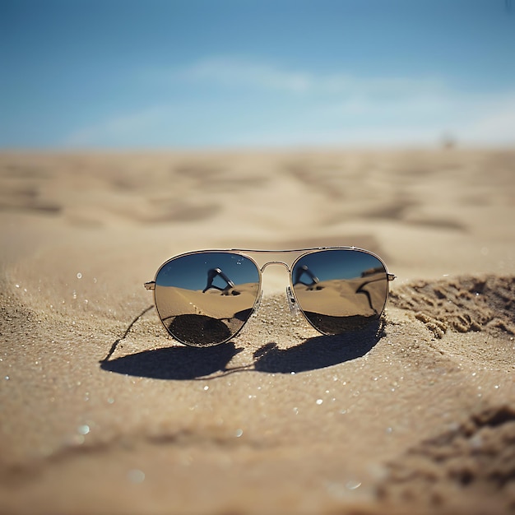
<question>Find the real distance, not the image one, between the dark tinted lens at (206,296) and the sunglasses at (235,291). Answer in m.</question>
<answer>0.017 m</answer>
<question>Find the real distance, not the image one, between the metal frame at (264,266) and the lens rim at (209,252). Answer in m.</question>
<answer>0.034 m</answer>
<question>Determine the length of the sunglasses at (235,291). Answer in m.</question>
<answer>0.134 m</answer>
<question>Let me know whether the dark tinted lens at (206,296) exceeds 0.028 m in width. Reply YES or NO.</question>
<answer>YES</answer>
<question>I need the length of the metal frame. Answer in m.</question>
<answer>0.144 m</answer>
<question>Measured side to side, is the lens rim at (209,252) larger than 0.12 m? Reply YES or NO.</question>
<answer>NO</answer>
